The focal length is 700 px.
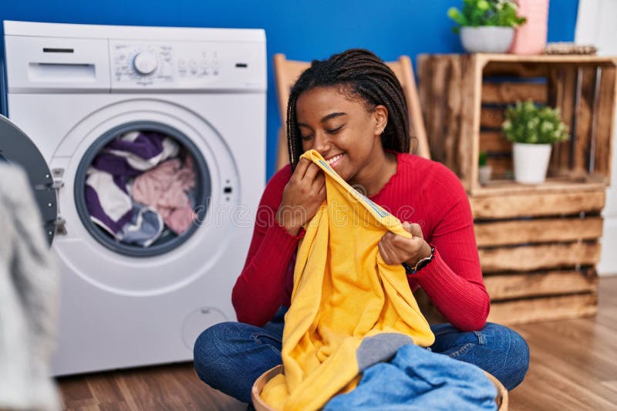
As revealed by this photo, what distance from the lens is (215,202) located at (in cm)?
205

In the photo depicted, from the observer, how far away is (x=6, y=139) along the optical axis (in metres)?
1.71

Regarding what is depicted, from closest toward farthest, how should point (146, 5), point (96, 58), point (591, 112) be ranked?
point (96, 58) → point (146, 5) → point (591, 112)

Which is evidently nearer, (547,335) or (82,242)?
(82,242)

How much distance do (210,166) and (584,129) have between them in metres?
1.51

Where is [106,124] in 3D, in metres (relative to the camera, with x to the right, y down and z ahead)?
(-0.55, -0.22, 1.91)

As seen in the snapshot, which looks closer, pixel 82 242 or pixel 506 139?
pixel 82 242

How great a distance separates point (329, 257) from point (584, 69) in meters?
1.74

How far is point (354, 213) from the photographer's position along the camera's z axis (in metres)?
1.38

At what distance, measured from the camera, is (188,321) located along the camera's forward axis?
2076 millimetres

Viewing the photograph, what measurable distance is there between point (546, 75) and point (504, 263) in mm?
824

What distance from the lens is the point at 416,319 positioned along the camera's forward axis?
1327 millimetres

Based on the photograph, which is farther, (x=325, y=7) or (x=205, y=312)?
(x=325, y=7)

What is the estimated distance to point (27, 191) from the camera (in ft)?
2.48

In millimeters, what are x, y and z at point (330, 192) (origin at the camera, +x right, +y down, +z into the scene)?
(44, -26, 1405)

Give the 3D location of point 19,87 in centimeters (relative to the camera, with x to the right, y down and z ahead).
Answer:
(-75, -31, 181)

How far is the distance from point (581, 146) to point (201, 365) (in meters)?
1.84

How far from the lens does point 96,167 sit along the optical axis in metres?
1.96

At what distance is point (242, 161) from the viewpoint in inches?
81.0

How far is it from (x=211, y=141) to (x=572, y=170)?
4.88 feet

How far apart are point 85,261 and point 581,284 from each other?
1.76 meters

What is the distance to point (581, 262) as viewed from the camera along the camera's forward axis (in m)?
2.58

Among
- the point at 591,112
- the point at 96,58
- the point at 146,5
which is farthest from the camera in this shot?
the point at 591,112
